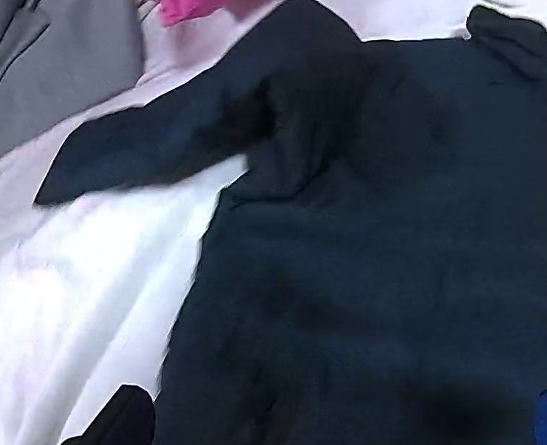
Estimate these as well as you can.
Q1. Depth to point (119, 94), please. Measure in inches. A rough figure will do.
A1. 20

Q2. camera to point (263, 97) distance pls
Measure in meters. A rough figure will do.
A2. 0.25

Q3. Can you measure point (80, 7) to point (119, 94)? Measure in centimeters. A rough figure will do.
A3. 15

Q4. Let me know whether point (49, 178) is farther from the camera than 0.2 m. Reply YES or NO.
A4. YES

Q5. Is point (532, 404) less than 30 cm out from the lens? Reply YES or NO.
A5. YES

